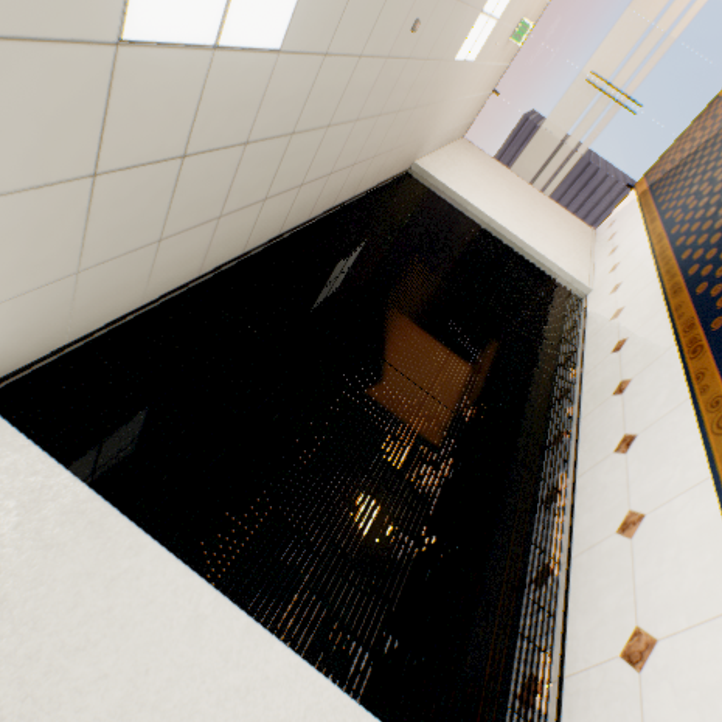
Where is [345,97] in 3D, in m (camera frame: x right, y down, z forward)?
(-0.10, -1.86, 3.37)

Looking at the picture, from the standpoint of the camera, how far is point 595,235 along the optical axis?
28.6ft

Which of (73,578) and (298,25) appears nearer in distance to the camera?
(73,578)

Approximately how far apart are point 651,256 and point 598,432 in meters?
2.65

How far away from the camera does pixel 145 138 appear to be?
1985 mm

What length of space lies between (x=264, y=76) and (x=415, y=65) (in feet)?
7.65

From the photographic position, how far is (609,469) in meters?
3.44

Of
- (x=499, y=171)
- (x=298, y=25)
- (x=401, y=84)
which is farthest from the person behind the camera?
(x=499, y=171)

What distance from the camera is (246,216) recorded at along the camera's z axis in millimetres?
3292

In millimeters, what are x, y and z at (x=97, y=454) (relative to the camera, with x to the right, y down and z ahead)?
(-1198, 414, 2308)

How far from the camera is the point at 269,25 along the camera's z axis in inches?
85.0

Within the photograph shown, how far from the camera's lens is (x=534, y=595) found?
9.78ft

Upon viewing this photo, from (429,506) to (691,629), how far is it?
136 centimetres

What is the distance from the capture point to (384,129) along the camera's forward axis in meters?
4.62

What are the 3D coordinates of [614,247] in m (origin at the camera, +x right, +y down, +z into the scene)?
(3.67, -1.66, 7.05)

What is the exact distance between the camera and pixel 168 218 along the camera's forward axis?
252cm

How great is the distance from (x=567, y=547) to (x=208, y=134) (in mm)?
3244

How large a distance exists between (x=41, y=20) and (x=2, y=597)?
1.77m

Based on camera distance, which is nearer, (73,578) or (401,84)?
(73,578)

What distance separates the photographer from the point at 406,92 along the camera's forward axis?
14.6ft

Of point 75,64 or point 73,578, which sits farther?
point 73,578

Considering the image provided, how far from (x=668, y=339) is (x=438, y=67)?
335 centimetres

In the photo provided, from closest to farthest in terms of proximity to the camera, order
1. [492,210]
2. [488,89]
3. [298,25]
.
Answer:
[298,25]
[492,210]
[488,89]
